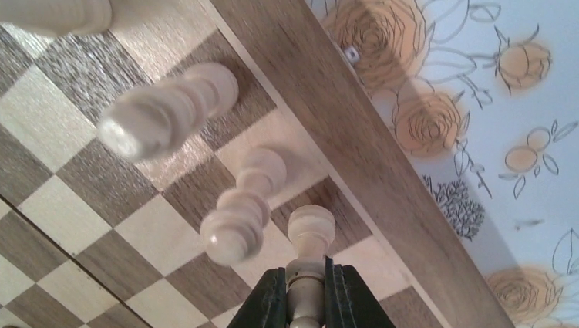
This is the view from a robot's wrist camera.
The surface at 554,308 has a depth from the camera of 160 mm.
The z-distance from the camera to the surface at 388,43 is 123 mm.
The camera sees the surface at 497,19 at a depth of 115 mm.
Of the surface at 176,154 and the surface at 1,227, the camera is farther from the surface at 1,227.
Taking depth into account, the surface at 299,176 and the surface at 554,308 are 153 mm apart.
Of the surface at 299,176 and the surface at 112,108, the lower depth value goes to the surface at 112,108.
